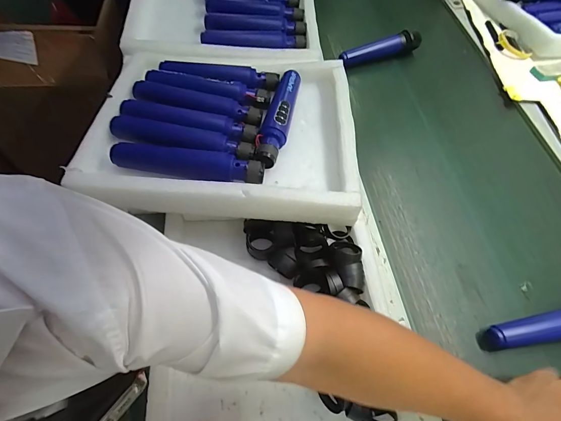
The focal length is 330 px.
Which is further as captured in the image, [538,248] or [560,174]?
[560,174]

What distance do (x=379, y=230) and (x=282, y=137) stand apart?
225 mm

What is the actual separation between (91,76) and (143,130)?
1.823 feet

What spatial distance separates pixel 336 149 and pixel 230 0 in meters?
0.387

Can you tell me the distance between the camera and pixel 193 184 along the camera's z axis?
0.383 metres

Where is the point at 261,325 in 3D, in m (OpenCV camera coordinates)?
(-0.014, 0.083, 0.235)

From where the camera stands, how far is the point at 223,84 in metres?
0.484

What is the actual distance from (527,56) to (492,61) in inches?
3.54

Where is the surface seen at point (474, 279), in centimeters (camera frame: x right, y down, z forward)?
(29.7, 10.5, 49.9)

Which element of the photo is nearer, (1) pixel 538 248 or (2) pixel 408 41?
(1) pixel 538 248

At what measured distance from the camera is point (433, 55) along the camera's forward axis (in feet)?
2.406

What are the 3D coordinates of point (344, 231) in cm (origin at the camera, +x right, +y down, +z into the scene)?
(9.5, 3.1, 48.5)

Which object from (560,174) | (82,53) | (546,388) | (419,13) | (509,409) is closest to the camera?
(509,409)

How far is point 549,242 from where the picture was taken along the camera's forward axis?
529 mm

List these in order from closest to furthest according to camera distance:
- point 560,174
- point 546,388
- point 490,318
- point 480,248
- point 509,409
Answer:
point 509,409 < point 546,388 < point 490,318 < point 480,248 < point 560,174

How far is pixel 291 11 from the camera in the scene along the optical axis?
0.607m

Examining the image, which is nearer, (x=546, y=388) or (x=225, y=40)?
(x=546, y=388)

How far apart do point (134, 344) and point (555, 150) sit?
77.0 centimetres

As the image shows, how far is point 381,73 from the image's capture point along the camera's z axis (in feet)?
2.370

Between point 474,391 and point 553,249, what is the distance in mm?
367

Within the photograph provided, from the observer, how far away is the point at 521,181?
1.931 ft

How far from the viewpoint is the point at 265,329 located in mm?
236

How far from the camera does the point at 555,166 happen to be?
60.5cm
